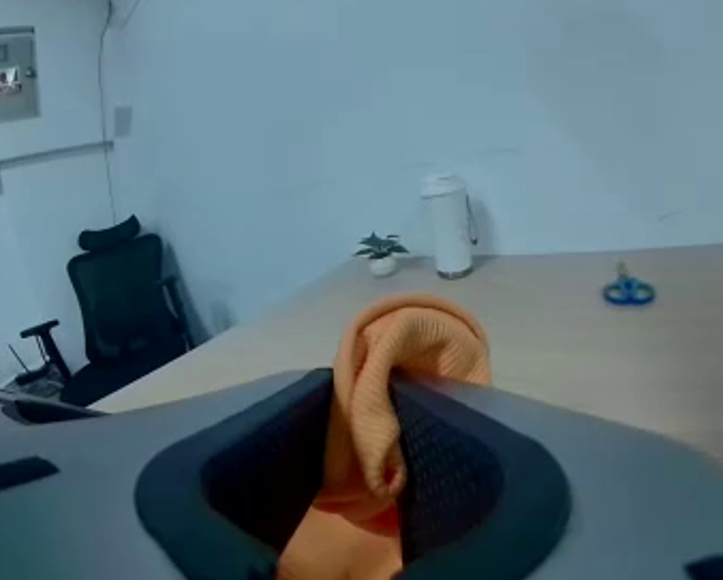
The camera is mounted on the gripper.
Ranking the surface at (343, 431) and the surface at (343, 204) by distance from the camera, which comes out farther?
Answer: The surface at (343, 204).
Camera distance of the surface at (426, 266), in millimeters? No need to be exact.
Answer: About 698 mm.
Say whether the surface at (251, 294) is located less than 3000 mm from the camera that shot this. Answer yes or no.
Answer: Yes.
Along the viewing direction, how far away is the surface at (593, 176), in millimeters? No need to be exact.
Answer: About 480 mm.
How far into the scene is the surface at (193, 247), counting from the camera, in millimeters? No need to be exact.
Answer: About 1406 mm.
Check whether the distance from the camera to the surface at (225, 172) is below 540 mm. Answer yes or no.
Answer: No.
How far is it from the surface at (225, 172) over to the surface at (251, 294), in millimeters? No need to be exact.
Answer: About 482 mm.
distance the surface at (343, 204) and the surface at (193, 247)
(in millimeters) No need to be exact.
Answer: About 942 mm.
